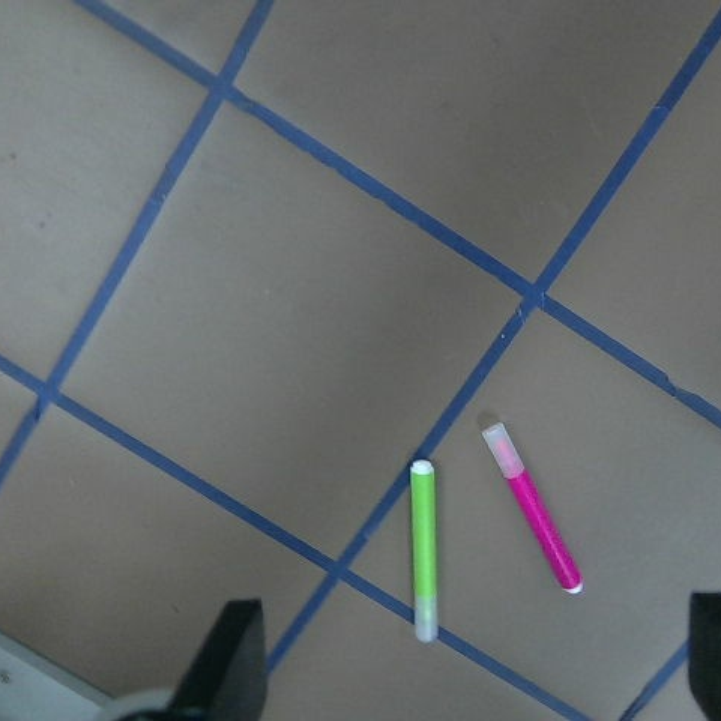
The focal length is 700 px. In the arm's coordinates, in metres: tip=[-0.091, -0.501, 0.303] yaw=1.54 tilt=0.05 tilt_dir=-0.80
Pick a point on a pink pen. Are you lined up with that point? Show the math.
Pink pen: pixel (562, 564)
Going straight down, the gripper lands at: (456, 378)
Error right in the image ≈ 0.072 m
Error up in the image ≈ -0.132 m
Image right, in the arm's axes = (cos(yaw), sin(yaw)) = (cos(1.54), sin(1.54)) = (0.031, 1.000)
Image up, in the arm's axes = (-sin(yaw), cos(yaw)) = (-1.000, 0.031)
Move = error right × image right + error up × image up = 0.072 × (0.031, 1.000) + (-0.132) × (-1.000, 0.031) = (0.134, 0.068) m
Goal = tip + move = (-0.091, -0.501) + (0.134, 0.068) = (0.043, -0.433) m
Length of the move = √(0.134² + 0.068²) = 0.150 m
Lined up (within 0.02 m)? 0.150 ≥ 0.02, so no
